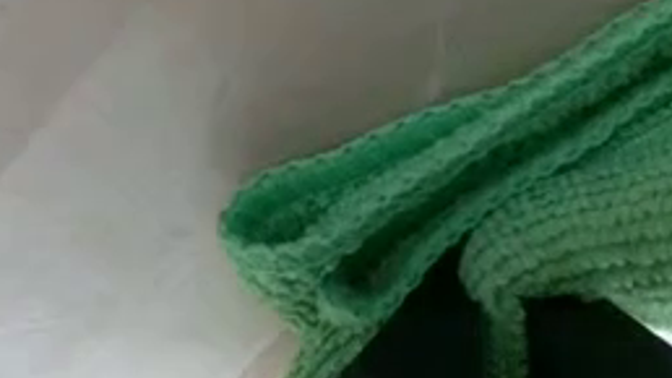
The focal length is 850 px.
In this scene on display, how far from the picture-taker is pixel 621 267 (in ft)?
0.304

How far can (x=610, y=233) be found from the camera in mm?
92

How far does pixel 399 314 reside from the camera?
0.288 ft

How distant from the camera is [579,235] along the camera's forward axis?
93 millimetres

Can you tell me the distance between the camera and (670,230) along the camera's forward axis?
91 millimetres

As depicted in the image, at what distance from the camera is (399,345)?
7.9 centimetres

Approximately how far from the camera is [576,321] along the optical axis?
84 mm
